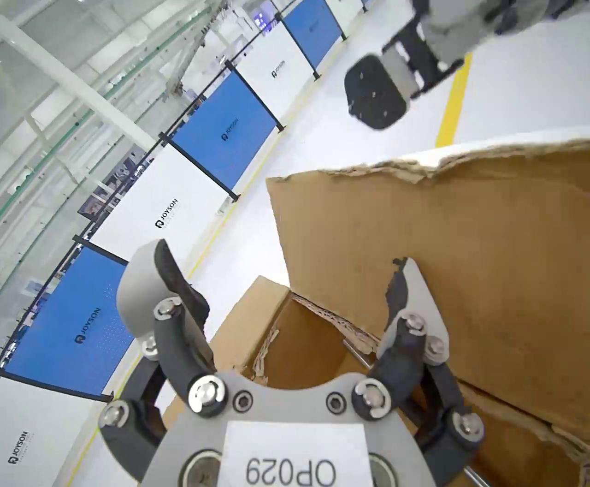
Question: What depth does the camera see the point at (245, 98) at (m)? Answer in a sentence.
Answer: Along the camera's viewing axis, the point at (245, 98) is 3.18 metres out.

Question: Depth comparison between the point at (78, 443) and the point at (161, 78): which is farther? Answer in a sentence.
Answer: Ranking the point at (78, 443) and the point at (161, 78) by depth, the farther comes out as the point at (161, 78).

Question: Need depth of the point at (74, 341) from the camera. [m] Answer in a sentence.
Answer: The distance from the camera to the point at (74, 341) comes out to 2.13 metres.

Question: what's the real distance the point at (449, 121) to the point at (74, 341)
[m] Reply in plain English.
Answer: Straight-line distance, the point at (449, 121) to the point at (74, 341): 3.80 metres.

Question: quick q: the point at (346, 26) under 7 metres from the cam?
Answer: yes

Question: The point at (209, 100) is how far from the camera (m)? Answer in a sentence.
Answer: The point at (209, 100) is at a depth of 2.85 metres.

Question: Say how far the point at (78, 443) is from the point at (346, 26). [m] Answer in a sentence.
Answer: The Euclidean distance from the point at (78, 443) to the point at (346, 26) measures 7.78 metres.

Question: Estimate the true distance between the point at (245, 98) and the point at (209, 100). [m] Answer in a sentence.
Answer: The distance of the point at (245, 98) from the point at (209, 100) is about 0.59 metres.

